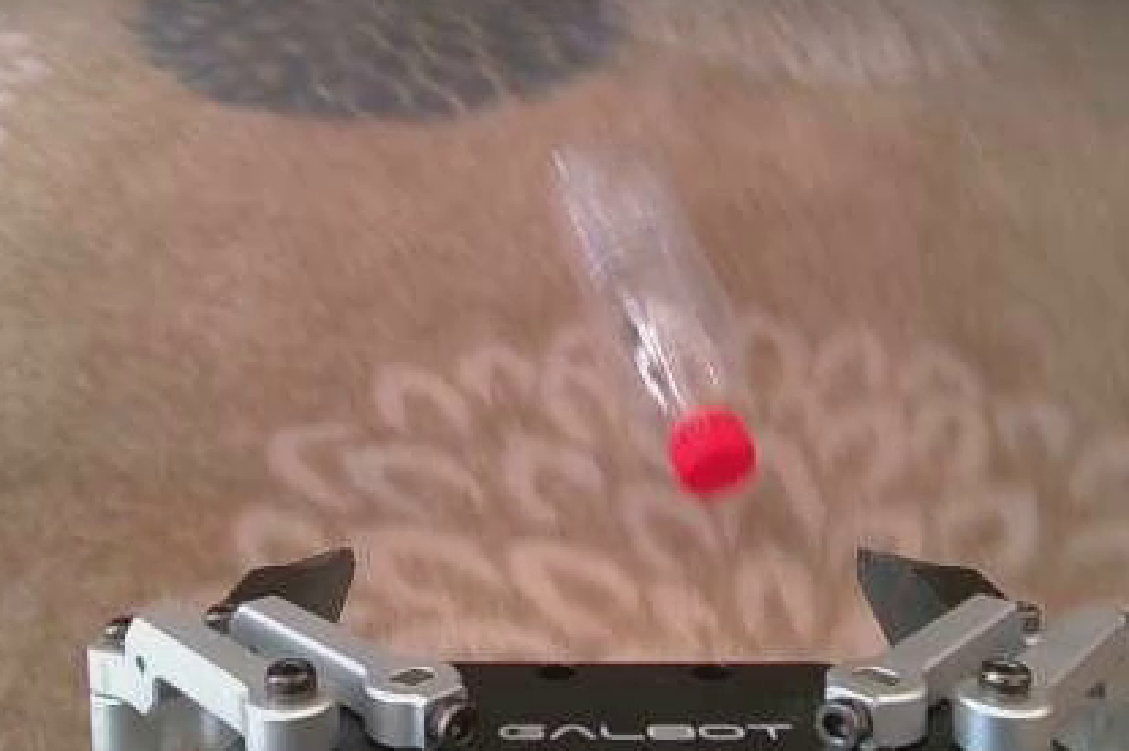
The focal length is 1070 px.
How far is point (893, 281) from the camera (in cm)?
55.8
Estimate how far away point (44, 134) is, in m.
0.65
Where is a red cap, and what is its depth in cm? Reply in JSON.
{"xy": [711, 447], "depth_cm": 39.3}
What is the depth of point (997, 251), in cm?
58.2
